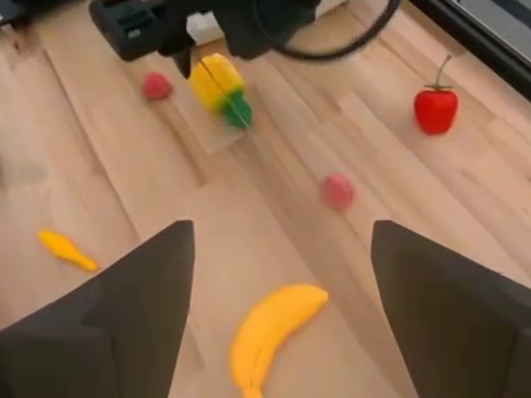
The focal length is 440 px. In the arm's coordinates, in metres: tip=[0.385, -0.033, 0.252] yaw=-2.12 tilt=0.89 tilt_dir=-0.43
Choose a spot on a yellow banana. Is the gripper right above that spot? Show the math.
Yellow banana: at (276, 326)
Going straight down, the gripper lands at: (308, 354)
Gap right in the picture ≈ -0.022 m
Gap up in the picture ≈ 0.016 m
Picture right, in the arm's axes = (cos(yaw), sin(yaw)) = (cos(-2.12), sin(-2.12)) = (-0.522, -0.853)
Picture up, in the arm's axes = (-sin(yaw), cos(yaw)) = (0.853, -0.522)
Move = gap right × picture right + gap up × picture up = -0.022 × (-0.522, -0.853) + 0.016 × (0.853, -0.522) = (0.025, 0.010) m
New position = tip + move = (0.385, -0.033) + (0.025, 0.010) = (0.410, -0.023) m
Length of the move = √(0.025² + 0.010²) = 0.027 m
Lined up (within 0.02 m)? 0.027 ≥ 0.02, so no
